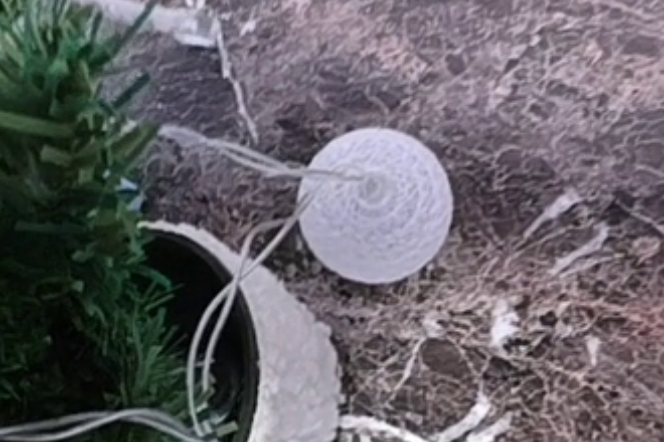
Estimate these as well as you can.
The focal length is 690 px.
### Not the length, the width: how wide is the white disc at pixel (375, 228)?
Approximately 4.7 centimeters.

